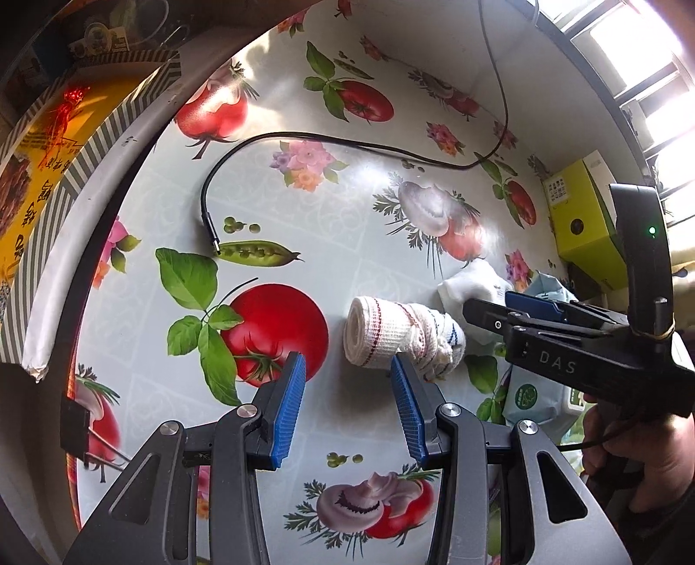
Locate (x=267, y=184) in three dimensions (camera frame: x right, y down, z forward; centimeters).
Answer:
(-5.7, -7.9, 17.8)

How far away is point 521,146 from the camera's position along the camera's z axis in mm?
336

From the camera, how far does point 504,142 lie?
0.324 meters

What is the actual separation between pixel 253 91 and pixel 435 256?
21.3 centimetres

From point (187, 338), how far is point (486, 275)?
0.736ft

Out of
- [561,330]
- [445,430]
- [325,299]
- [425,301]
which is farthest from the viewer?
[425,301]

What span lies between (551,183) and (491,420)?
0.388 metres

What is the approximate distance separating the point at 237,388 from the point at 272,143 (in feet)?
0.600

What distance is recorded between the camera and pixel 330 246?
185 millimetres

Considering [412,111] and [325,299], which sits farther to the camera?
[412,111]

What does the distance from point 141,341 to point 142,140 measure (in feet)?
0.594

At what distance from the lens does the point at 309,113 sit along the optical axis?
0.668 ft

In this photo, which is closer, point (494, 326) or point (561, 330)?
point (561, 330)

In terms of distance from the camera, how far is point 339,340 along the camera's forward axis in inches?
6.85

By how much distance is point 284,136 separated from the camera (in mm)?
190

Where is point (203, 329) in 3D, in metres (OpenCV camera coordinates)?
(-0.088, 0.023, 0.147)

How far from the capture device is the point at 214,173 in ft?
0.533

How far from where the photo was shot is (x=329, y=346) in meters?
0.171

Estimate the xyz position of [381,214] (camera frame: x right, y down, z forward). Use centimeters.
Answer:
(2.8, -6.1, 20.5)

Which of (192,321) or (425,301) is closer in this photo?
(192,321)

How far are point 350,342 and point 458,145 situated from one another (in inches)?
10.67

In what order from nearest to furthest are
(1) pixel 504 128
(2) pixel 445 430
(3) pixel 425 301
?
(2) pixel 445 430, (3) pixel 425 301, (1) pixel 504 128

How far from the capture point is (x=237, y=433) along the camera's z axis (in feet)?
0.219
